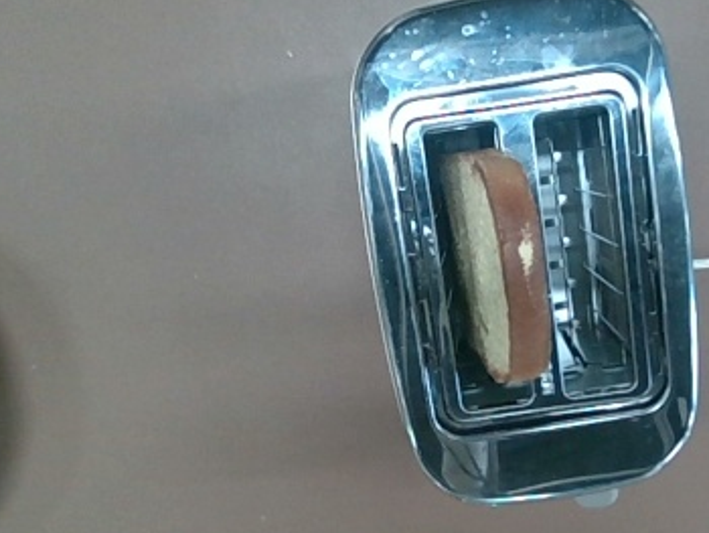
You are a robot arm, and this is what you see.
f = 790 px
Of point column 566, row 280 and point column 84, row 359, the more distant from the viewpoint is point column 84, row 359.
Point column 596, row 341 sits 0.442 meters from the camera.
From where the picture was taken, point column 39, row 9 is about 0.571 meters away.
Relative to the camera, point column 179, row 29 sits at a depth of 0.561 meters.
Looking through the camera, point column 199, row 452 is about 0.599 meters away.
